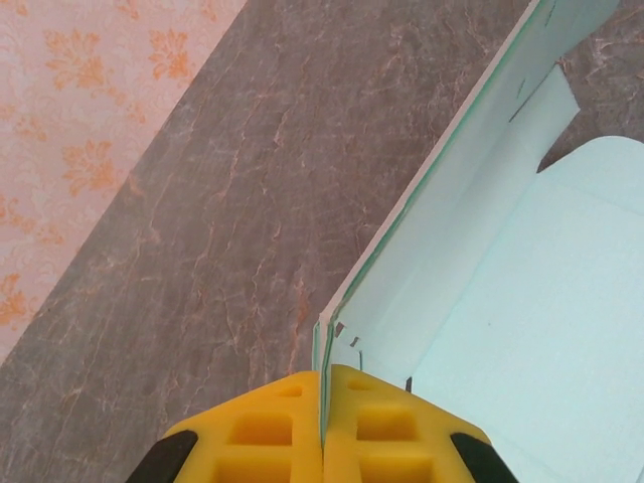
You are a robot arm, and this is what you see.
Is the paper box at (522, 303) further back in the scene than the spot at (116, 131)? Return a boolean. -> false
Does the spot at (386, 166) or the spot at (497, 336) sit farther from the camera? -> spot at (386, 166)
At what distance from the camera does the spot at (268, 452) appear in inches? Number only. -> 2.3
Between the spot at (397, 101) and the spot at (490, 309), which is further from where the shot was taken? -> spot at (397, 101)
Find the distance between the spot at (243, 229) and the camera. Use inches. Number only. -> 12.5
